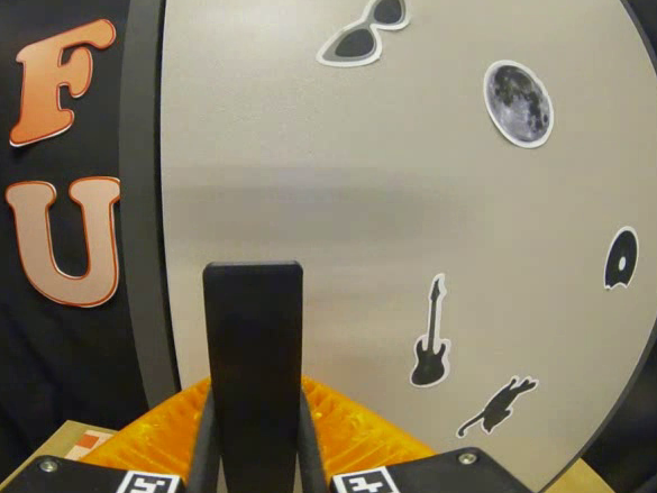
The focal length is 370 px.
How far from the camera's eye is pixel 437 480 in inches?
2.47

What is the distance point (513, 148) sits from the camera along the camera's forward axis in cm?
14.8

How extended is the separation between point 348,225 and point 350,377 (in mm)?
73

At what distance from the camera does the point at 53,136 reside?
0.526 m

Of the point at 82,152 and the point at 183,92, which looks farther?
the point at 82,152

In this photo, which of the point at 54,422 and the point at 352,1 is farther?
the point at 54,422

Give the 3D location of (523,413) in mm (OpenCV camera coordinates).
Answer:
(122, 112, 174)

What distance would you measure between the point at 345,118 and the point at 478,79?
0.069m

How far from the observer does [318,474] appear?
0.074 meters

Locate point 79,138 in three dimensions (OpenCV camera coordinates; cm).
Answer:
(-45.0, -22.8, 53.6)

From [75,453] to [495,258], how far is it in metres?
0.659

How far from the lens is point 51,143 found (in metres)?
0.528

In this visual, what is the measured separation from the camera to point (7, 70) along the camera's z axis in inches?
18.76

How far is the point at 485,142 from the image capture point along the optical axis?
5.69 inches

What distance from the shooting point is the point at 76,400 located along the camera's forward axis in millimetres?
622

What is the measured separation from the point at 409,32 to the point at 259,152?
0.299 feet

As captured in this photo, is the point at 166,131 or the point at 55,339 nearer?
the point at 166,131

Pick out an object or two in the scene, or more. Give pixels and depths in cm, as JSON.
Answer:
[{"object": "pale shoe cabinet door", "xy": [310, 145], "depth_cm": 13.6}, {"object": "guitar", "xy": [430, 336], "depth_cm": 15.3}, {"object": "dark upright handle", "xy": [252, 381], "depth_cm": 10.4}, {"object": "small leaping animal", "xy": [496, 405], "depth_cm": 16.8}, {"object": "moon", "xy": [518, 103], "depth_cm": 14.5}]
